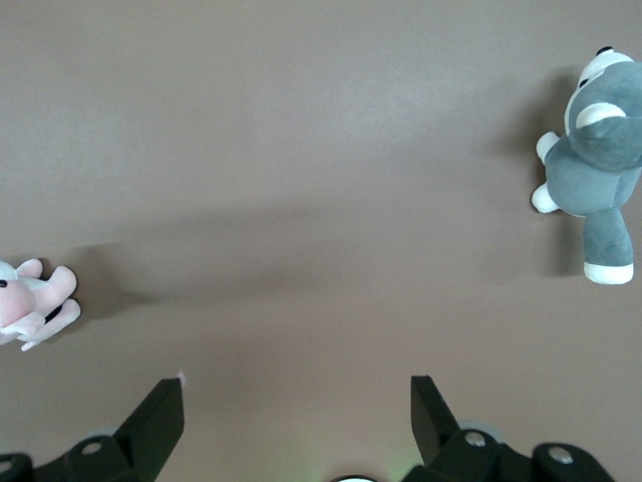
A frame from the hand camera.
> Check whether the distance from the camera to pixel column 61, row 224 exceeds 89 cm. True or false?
false
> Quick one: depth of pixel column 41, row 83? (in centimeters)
about 54.8 cm
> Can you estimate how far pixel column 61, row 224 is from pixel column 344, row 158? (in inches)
about 17.5 in
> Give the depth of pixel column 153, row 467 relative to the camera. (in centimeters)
about 12.2 cm
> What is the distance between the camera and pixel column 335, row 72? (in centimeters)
about 53.1 cm
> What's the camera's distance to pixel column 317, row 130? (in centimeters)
about 55.0 cm
